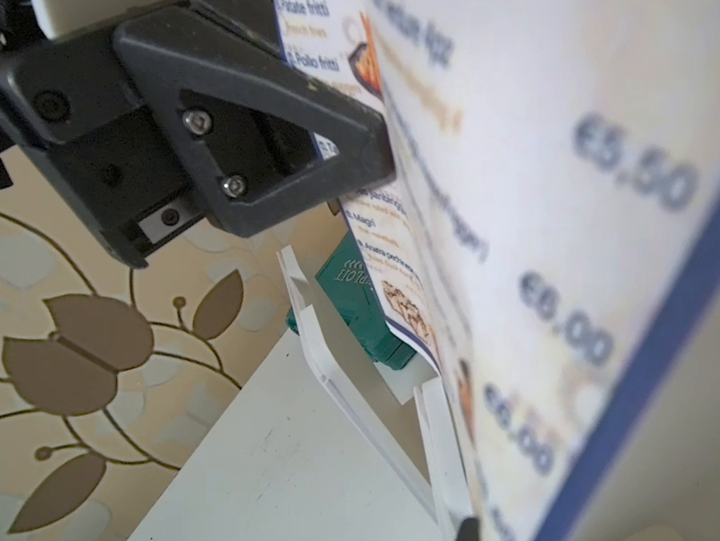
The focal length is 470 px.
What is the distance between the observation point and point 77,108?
16.2cm

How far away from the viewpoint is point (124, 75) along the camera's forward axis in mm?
166

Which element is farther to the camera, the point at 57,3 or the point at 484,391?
the point at 57,3

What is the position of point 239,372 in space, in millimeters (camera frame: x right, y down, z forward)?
(-188, 160, 861)

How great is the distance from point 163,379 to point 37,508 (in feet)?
0.652

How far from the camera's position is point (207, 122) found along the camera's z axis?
0.547 ft

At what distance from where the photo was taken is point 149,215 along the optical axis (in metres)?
0.187

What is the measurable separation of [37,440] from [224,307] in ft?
0.887

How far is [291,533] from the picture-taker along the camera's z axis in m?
0.510

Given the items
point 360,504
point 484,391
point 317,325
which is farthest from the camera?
point 360,504

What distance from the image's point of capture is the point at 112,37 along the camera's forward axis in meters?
0.163

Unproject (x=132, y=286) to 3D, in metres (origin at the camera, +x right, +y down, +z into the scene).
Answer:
(-0.310, 0.022, 0.779)

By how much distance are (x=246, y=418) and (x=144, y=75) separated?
626 mm

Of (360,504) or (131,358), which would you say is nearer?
(360,504)

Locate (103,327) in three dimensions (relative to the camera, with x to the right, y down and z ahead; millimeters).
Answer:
(-341, 76, 766)

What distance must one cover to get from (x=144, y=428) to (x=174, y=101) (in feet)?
2.423

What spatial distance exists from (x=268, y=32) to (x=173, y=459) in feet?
2.597

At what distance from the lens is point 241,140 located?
173 mm

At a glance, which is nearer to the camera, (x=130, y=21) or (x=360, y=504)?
(x=130, y=21)

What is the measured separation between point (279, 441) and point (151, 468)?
0.284m

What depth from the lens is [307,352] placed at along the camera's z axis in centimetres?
25.5

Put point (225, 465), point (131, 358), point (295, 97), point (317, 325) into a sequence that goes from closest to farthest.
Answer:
point (295, 97) → point (317, 325) → point (225, 465) → point (131, 358)

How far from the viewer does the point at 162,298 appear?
0.798 meters
